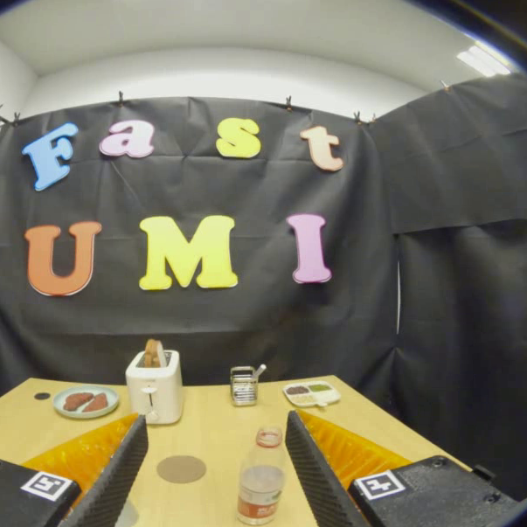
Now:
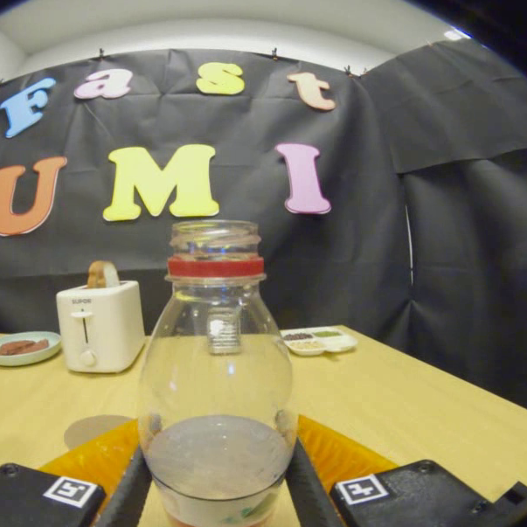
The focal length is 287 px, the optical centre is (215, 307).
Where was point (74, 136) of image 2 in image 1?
[105, 199]
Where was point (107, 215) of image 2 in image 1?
[142, 284]
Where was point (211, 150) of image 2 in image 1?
[231, 222]
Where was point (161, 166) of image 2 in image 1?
[187, 238]
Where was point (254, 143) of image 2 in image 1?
[268, 213]
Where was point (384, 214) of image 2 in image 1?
[377, 274]
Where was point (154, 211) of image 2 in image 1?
[183, 283]
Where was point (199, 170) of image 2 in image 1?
[221, 243]
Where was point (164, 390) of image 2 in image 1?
[251, 469]
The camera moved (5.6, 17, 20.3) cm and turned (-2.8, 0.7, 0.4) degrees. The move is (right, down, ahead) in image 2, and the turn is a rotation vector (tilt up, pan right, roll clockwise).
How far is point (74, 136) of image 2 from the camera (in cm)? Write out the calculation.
In image 1: (105, 199)
Lens distortion: too large to triangulate
Depth by eye ≈ 73.5 cm
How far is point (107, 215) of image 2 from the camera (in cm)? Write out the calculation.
In image 1: (142, 284)
Lens distortion: too large to triangulate
Depth by eye ≈ 76.2 cm
